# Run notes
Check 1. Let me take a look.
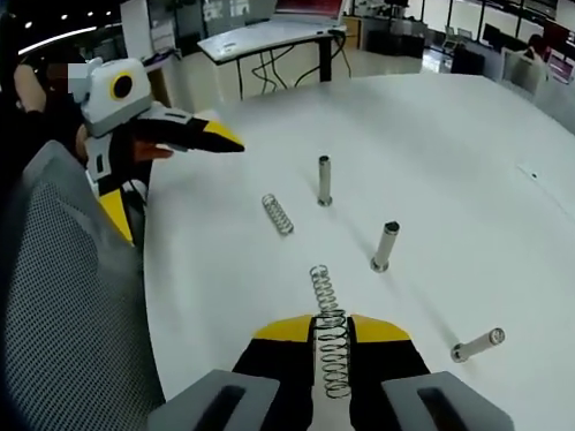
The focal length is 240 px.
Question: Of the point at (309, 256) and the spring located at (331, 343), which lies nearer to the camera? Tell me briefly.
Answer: The spring located at (331, 343), I think.

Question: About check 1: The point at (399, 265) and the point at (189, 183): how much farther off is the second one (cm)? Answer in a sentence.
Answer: It's 11.6cm farther away.

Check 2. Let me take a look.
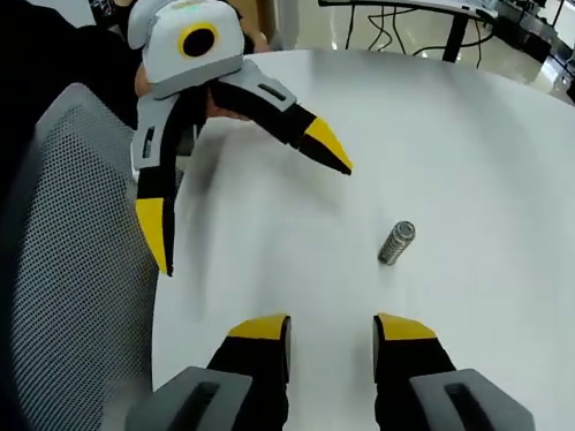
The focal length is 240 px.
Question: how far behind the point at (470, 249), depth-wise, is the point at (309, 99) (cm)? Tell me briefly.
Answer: Around 11.9cm, I think.

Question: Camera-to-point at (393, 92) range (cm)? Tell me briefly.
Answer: Somewhere near 28.8cm.

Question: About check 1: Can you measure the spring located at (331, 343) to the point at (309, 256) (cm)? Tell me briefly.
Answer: Just about 12.5cm.

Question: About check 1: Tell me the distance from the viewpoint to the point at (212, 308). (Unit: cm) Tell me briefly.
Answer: Close to 20.1cm.

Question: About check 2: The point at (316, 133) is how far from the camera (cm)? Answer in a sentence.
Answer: It's about 17.1cm away.

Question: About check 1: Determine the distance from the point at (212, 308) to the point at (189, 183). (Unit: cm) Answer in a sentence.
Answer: It comes to 18.8cm.

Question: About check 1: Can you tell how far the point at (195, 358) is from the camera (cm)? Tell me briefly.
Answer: 17.0cm.

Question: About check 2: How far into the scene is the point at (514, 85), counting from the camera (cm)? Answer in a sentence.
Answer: Its depth is about 29.6cm.

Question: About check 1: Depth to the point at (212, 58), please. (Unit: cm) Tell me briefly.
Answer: Around 33.4cm.

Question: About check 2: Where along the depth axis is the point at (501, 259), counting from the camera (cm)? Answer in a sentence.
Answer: Its depth is about 16.4cm.

